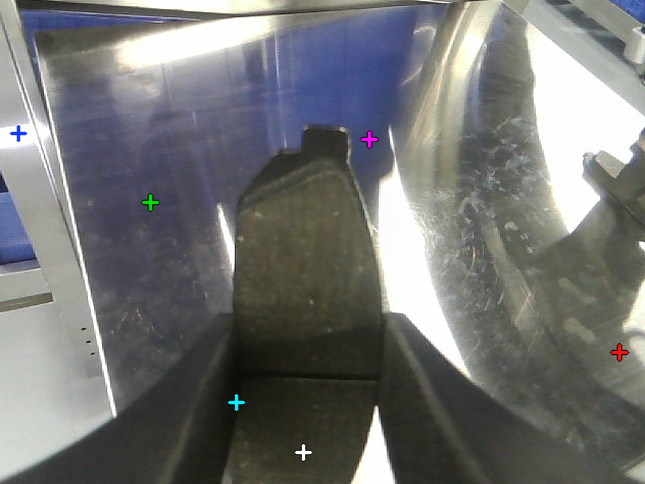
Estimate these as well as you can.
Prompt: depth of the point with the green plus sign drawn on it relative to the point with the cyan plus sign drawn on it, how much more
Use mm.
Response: 262 mm

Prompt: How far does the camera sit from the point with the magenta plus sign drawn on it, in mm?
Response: 471 mm

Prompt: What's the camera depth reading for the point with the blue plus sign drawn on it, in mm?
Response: 541 mm

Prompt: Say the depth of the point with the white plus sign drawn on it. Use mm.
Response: 120 mm

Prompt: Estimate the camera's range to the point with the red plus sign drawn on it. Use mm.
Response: 370 mm

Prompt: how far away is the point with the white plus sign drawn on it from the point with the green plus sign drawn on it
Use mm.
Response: 297 mm

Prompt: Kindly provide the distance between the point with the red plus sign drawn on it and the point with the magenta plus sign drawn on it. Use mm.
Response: 263 mm

